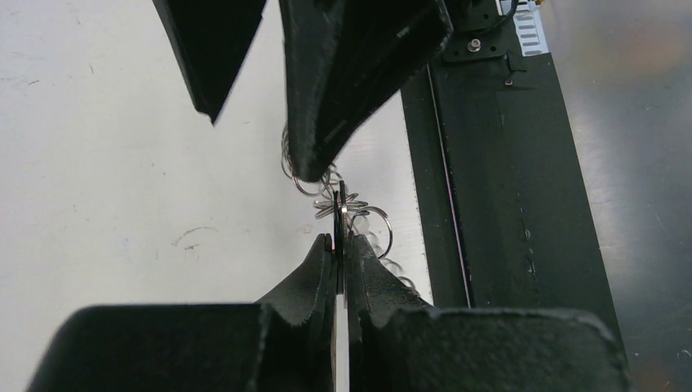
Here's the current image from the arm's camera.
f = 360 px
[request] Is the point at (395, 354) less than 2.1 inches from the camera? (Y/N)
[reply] Y.
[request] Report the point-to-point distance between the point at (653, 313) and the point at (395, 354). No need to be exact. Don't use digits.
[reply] Sixteen inches.
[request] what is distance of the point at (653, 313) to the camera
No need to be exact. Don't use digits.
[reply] Thirteen inches.
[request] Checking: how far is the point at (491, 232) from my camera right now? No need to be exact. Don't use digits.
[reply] Fourteen inches.
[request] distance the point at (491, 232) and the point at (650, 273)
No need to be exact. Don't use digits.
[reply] Six inches.
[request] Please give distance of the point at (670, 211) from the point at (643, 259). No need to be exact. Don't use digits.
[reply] Two inches.
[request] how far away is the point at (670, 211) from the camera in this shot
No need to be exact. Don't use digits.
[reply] Thirteen inches.
